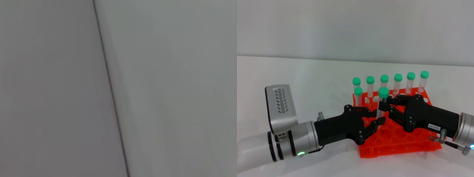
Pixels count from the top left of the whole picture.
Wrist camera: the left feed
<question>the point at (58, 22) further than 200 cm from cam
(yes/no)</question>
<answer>no</answer>
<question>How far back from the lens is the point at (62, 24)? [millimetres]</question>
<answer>about 922 mm</answer>
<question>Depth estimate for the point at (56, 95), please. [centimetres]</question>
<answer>about 89.8 cm</answer>
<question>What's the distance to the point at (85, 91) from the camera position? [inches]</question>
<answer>about 35.8 in</answer>
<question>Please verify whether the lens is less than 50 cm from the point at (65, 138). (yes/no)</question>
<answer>no</answer>
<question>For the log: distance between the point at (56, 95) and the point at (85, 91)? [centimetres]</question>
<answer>about 5.6 cm</answer>
